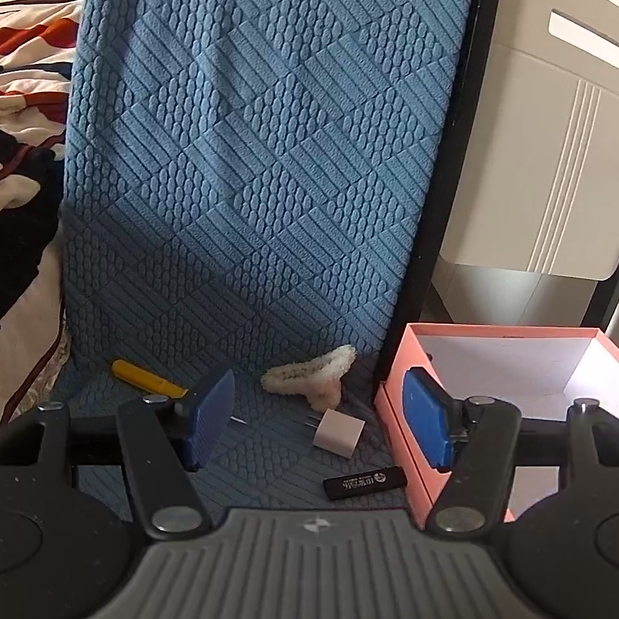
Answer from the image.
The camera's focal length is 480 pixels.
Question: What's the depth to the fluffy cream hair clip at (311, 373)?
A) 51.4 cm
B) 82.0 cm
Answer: A

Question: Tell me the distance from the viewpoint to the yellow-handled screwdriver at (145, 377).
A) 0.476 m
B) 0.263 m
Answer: A

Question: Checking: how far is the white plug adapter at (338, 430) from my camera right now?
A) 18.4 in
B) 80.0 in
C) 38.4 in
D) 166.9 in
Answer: A

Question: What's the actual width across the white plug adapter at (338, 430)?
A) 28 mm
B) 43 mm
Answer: B

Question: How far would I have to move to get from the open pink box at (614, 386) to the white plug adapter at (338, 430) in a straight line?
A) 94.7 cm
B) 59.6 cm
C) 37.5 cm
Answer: C

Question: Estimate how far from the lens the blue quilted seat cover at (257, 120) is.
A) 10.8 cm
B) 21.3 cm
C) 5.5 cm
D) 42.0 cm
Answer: D

